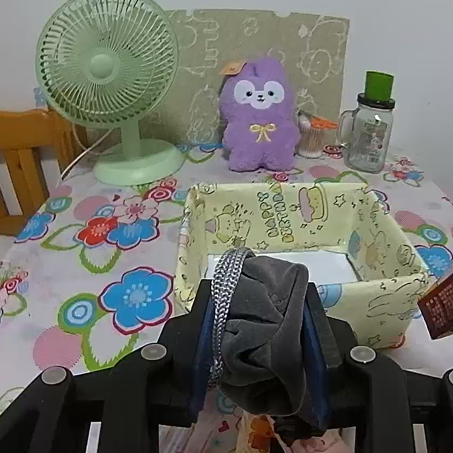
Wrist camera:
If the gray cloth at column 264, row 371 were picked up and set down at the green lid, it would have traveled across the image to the right.
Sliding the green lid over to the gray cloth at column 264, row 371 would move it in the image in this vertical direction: down.
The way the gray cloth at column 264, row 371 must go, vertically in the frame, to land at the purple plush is up.
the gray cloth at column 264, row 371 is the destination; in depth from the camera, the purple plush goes closer
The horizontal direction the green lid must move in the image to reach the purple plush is left.
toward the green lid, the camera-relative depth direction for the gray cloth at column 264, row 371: farther
